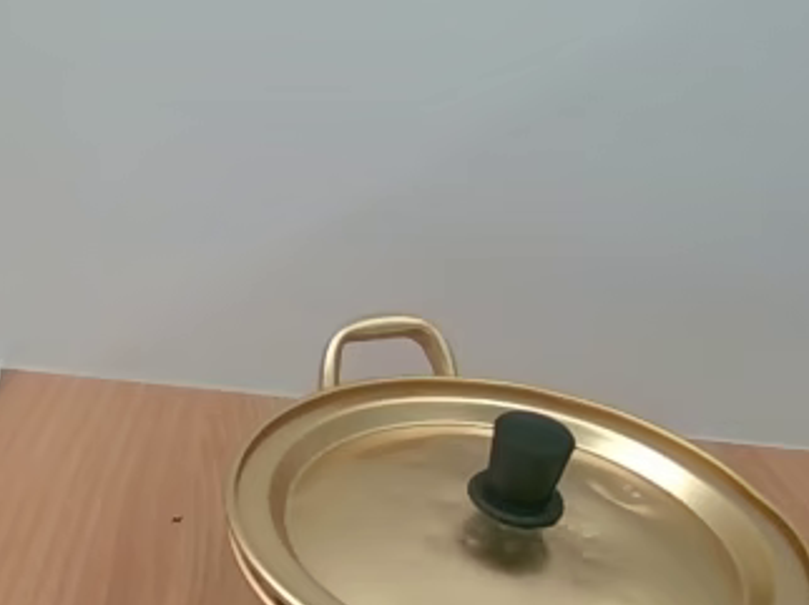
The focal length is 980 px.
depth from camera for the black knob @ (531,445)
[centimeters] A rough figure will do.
27 centimeters.
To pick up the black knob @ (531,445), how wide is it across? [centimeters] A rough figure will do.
2 centimeters.
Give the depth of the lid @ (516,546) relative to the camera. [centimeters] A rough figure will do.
27 centimeters.
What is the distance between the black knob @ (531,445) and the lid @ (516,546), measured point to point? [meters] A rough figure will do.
0.03 meters.
